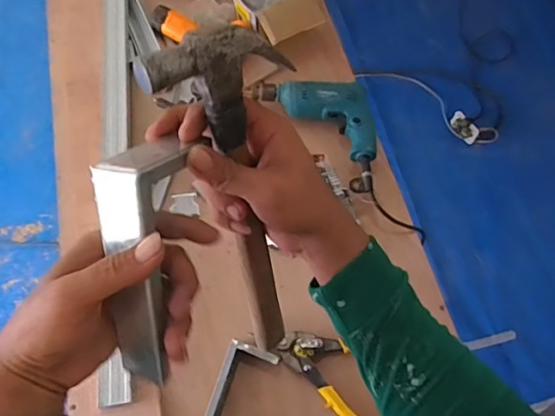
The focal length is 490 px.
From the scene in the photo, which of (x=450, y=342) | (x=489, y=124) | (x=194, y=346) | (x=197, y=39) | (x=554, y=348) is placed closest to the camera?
(x=197, y=39)

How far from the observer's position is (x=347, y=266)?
371 millimetres

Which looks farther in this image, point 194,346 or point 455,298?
point 455,298

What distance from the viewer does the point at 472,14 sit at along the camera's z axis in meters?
1.950

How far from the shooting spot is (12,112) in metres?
1.920

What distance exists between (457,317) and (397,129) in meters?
0.742

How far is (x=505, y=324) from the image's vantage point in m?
1.452

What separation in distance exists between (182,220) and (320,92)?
632 mm

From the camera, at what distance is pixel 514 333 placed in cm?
142.7

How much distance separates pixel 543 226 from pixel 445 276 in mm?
395

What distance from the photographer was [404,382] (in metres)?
0.365

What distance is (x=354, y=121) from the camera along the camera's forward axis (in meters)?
0.873

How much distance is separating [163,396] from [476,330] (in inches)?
43.53

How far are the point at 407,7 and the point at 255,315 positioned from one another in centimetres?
180.7

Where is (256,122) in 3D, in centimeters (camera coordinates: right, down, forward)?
(-1.5, -6.2, 35.2)

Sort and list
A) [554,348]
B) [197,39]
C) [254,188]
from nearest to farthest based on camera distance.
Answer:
[197,39] < [254,188] < [554,348]

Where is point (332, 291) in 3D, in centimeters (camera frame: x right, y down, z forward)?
(4.2, 6.4, 37.5)

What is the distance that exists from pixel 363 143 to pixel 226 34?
1.901 ft

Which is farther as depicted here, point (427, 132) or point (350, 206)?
point (427, 132)

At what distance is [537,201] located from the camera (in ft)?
5.527

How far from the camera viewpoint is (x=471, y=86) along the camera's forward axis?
5.949 feet

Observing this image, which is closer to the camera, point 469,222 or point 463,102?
point 469,222

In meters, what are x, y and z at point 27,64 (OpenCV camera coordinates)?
(-1.008, -0.582, 1.977)
